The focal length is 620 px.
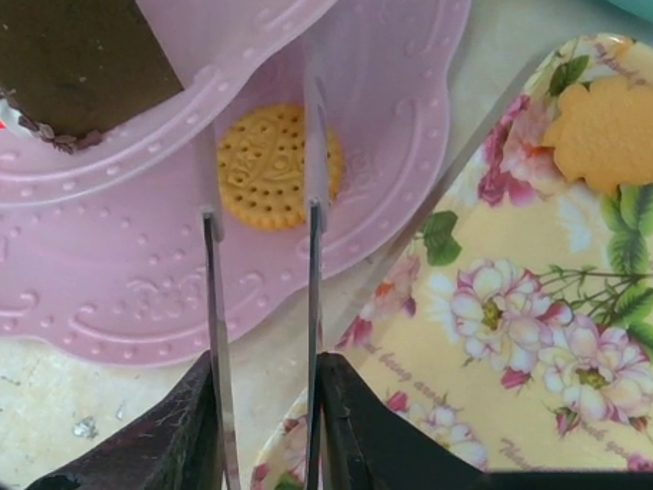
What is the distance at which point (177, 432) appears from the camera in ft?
0.301

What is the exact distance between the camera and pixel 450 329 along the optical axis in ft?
0.717

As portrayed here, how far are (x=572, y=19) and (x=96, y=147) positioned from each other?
194 mm

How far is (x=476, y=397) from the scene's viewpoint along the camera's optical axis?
0.211m

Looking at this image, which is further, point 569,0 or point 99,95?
point 569,0

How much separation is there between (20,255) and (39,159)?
0.382 feet

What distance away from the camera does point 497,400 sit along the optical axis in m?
0.211

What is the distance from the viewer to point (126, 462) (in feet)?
0.262

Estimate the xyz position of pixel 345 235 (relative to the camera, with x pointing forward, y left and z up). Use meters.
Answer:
(0.218, -0.006, 0.003)

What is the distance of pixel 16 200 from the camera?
12.4cm

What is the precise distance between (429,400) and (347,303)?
0.044 m

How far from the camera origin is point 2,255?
0.233 m

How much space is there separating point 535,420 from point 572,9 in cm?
15.6

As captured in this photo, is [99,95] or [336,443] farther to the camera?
[99,95]

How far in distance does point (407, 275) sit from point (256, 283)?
5.4 cm

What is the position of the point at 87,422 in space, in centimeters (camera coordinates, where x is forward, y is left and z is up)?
(22.2, 8.9, -6.6)

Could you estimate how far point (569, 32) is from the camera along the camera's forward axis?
0.802 feet

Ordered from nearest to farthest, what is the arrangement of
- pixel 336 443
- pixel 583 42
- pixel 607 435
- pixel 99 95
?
pixel 336 443 < pixel 99 95 < pixel 607 435 < pixel 583 42

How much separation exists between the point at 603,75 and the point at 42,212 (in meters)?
0.217

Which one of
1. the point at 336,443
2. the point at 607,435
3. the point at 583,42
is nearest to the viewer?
the point at 336,443

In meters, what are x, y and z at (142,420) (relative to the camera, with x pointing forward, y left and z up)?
(0.098, 0.030, -0.029)

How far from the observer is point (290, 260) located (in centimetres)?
22.1
